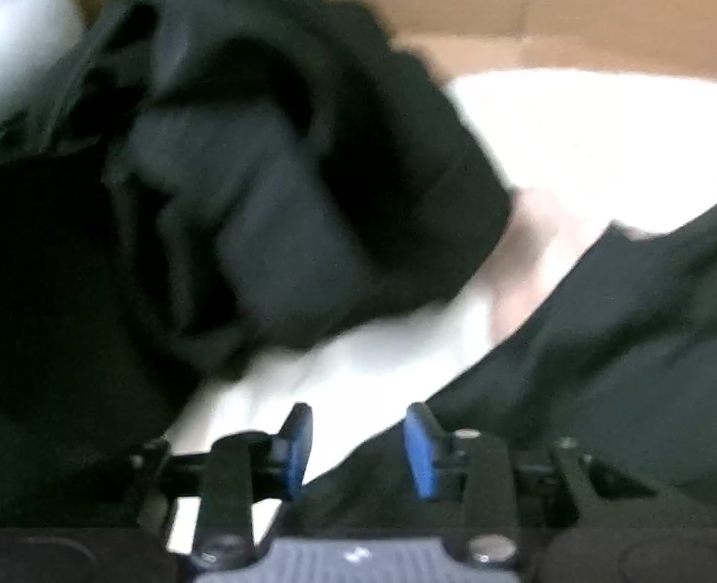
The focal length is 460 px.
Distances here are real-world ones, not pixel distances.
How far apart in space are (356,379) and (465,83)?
193mm

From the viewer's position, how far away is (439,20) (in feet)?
1.015

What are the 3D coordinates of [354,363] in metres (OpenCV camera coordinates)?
(-0.002, 0.030, 0.192)

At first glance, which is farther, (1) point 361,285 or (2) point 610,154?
(2) point 610,154

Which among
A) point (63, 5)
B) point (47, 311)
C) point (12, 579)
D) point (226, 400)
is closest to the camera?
point (12, 579)

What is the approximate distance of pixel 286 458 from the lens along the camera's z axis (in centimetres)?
9.3

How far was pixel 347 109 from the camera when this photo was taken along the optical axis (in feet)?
0.501

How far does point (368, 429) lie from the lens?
0.586 ft

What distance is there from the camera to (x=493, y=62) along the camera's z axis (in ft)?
0.961

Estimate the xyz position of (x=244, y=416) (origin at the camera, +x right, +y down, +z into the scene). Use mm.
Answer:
(-49, 53, 187)

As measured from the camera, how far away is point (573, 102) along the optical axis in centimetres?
24.0

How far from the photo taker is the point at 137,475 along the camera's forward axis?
77 millimetres

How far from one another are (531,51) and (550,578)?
351mm

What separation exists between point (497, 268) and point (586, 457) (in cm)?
13.1

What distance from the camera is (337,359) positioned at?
19.3cm

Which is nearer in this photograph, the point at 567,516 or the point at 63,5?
the point at 567,516

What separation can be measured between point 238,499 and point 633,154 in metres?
0.255

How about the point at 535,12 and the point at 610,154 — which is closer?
the point at 610,154

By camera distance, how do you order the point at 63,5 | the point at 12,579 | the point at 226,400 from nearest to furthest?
the point at 12,579
the point at 226,400
the point at 63,5

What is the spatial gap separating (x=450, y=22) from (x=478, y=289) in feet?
0.776

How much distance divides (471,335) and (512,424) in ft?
0.148

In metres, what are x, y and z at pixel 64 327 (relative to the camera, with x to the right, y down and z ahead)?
(-0.100, 0.012, 0.133)

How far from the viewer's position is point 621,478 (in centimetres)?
7.3
